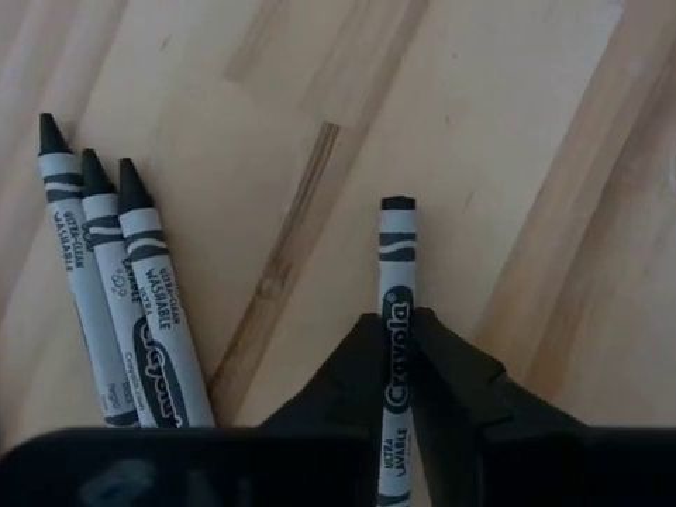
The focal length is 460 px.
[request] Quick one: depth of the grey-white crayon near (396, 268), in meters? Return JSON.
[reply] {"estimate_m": 0.104}
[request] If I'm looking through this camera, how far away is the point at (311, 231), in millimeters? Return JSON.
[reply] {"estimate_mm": 114}
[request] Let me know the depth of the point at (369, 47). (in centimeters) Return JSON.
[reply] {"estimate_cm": 11.1}
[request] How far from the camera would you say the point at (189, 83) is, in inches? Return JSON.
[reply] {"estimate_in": 4.6}
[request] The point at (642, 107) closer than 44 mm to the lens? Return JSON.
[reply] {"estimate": false}
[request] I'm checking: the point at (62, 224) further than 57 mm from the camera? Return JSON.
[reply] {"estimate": true}
